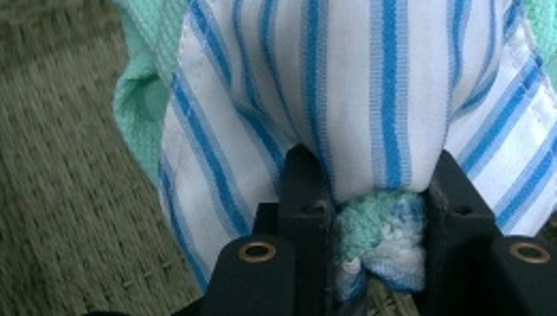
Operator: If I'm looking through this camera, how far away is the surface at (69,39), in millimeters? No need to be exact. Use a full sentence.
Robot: Judging by eye, the surface at (69,39) is 314 millimetres from the camera.
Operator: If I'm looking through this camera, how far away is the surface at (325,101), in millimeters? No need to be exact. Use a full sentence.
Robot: Judging by eye, the surface at (325,101) is 83 millimetres from the camera.
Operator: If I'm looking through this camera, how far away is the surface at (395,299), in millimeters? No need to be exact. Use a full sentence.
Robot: Judging by eye, the surface at (395,299) is 242 millimetres from the camera.
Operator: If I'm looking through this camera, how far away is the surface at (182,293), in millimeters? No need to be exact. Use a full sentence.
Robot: Judging by eye, the surface at (182,293) is 251 millimetres from the camera.
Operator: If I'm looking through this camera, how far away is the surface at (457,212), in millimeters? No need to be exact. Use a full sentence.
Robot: Judging by eye, the surface at (457,212) is 77 millimetres from the camera.
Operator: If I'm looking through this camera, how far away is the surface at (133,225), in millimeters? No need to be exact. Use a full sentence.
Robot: Judging by eye, the surface at (133,225) is 266 millimetres from the camera.
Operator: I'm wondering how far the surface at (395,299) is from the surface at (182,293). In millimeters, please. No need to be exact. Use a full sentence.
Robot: The distance from the surface at (182,293) to the surface at (395,299) is 113 millimetres.
